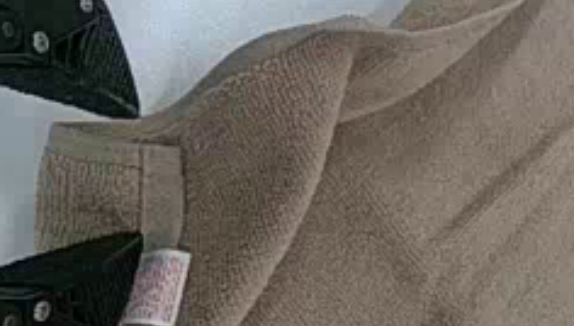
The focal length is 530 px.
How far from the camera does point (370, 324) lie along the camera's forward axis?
0.211m

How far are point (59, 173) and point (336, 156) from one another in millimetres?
109

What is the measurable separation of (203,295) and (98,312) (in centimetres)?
4.6

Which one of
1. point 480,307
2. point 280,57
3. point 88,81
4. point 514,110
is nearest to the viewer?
point 88,81

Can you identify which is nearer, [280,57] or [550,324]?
[280,57]

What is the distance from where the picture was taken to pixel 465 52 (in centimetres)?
25.5

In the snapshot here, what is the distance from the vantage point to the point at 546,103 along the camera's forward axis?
0.259m

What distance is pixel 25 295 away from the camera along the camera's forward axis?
13.6cm

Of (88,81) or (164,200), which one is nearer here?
(88,81)

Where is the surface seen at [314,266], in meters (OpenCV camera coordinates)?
(0.012, 0.042, 0.214)

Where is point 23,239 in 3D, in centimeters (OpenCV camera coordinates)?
(-9.5, 2.8, 19.6)

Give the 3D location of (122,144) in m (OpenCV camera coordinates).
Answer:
(-0.060, -0.007, 0.200)

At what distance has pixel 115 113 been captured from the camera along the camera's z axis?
0.589 feet

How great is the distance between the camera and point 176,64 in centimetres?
22.6

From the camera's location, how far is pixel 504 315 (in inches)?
8.76

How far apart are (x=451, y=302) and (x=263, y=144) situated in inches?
4.12

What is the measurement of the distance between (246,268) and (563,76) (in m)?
0.193

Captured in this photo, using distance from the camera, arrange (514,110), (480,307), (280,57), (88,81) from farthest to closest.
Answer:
(514,110), (480,307), (280,57), (88,81)

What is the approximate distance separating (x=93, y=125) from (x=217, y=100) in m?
0.047

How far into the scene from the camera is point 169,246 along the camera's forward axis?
200 mm

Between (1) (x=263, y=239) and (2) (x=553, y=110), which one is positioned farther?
(2) (x=553, y=110)

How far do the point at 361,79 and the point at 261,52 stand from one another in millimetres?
49

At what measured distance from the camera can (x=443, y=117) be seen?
245 mm
